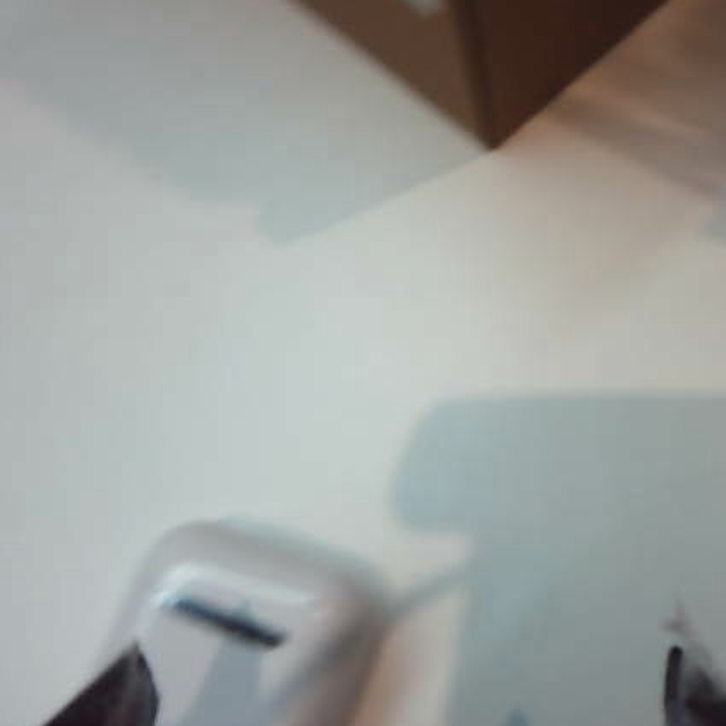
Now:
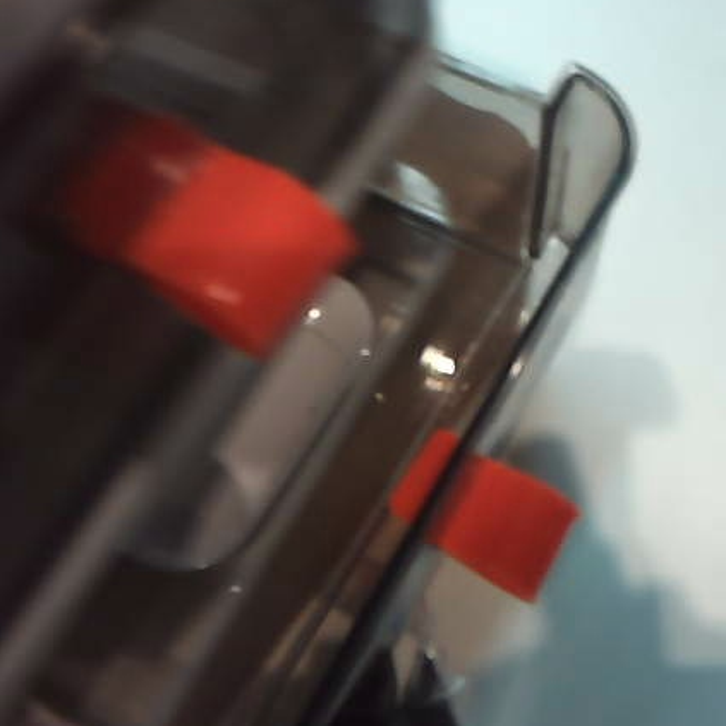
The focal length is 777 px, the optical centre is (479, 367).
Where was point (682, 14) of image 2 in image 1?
out of view
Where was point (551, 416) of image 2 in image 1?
out of view
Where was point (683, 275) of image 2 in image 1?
out of view
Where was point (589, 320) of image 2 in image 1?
out of view
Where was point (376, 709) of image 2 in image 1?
on the gripper
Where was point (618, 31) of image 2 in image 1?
out of view
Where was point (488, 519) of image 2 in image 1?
out of view
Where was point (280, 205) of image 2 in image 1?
out of view
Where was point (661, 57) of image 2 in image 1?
out of view
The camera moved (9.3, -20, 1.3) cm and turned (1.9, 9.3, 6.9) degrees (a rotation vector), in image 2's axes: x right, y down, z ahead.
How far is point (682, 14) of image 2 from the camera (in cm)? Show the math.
In image 1: out of view, so can't triangulate
Estimated depth ≈ 32.6 cm
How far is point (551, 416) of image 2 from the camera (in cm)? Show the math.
In image 1: out of view, so can't triangulate
Estimated depth ≈ 25.0 cm
